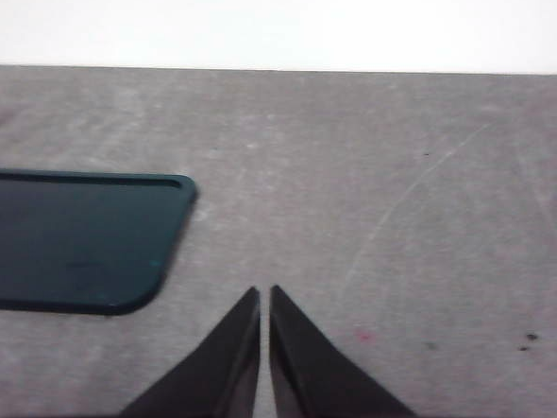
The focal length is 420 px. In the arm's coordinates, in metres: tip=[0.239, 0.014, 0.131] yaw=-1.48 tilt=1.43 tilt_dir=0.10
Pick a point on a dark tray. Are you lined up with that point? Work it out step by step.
Dark tray: at (58, 238)
Going straight down, the gripper lands: below the picture
Gap right in the picture ≈ -0.166 m
Gap up in the picture ≈ 0.180 m
Picture right, in the arm's axes = (cos(yaw), sin(yaw)) = (cos(-1.48), sin(-1.48)) = (0.091, -0.996)
Picture up, in the arm's axes = (-sin(yaw), cos(yaw)) = (0.996, 0.091)
Move = gap right · picture right + gap up · picture up = -0.166 · (0.091, -0.996) + 0.180 · (0.996, 0.091) = (0.164, 0.182) m
New position = tip + move = (0.239, 0.014) + (0.164, 0.182) = (0.403, 0.196) m
Distance to move = √(0.164² + 0.182²) = 0.245 m
Lined up (within 0.02 m)? 0.245 ≥ 0.02, so no
